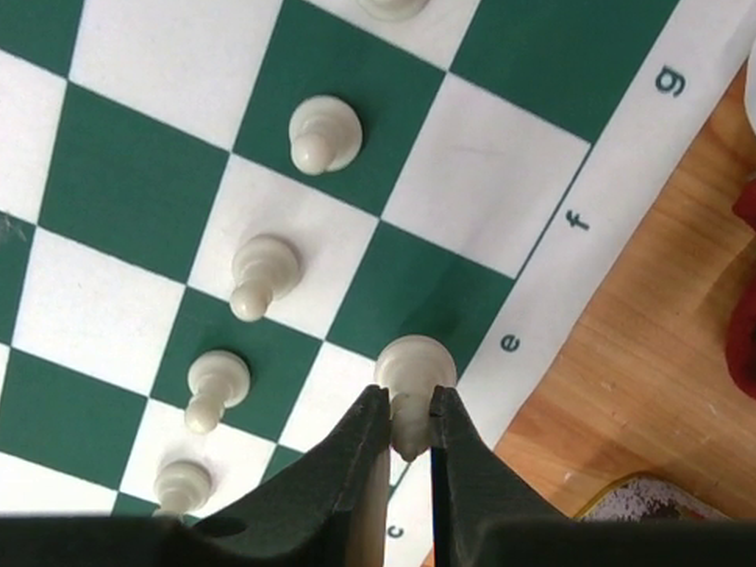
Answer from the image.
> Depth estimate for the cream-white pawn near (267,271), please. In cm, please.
15.7 centimetres
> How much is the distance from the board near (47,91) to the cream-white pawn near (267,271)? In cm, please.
6.1 centimetres
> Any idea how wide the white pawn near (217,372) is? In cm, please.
1.9 centimetres
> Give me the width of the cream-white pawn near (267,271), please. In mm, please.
15 millimetres
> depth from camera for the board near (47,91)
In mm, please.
145 millimetres
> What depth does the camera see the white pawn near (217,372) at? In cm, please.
17.2 centimetres
